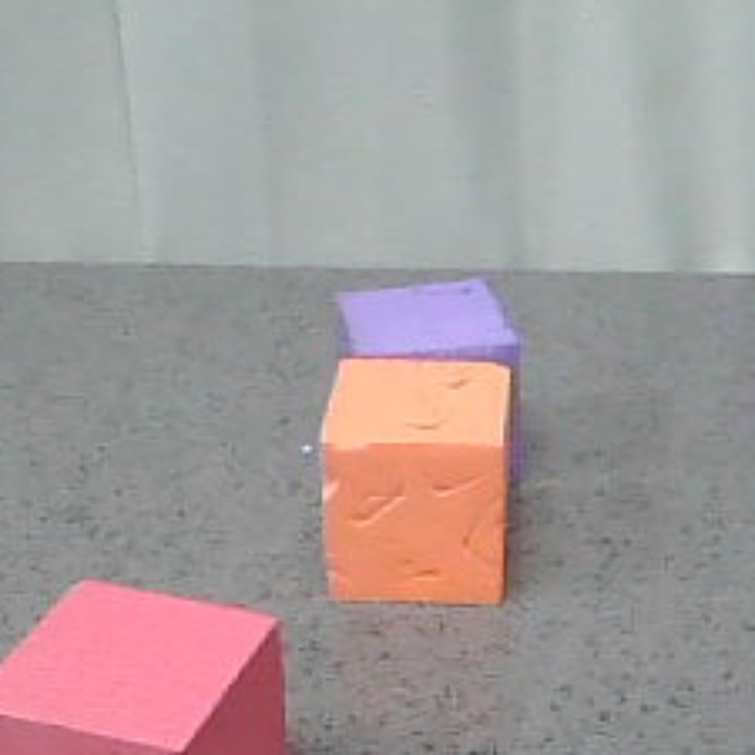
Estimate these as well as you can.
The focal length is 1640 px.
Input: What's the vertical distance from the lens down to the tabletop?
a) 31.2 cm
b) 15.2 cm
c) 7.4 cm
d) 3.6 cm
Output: a)
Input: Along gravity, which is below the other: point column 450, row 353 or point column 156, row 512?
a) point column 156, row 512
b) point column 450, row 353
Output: a)
